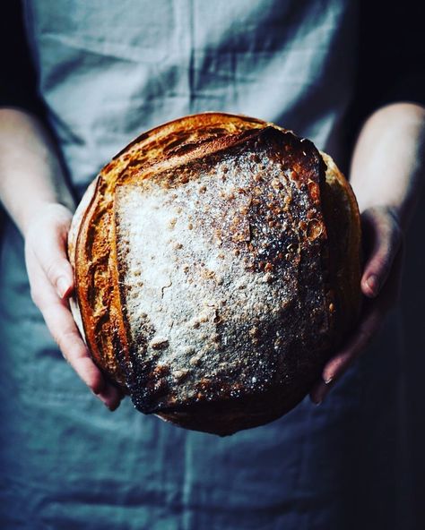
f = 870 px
The loaf of bread at pixel (216, 269) lies at roughly 66.6 centimeters from the camera.
The real-world width of the loaf of bread at pixel (216, 269) is close to 22.6 centimeters.
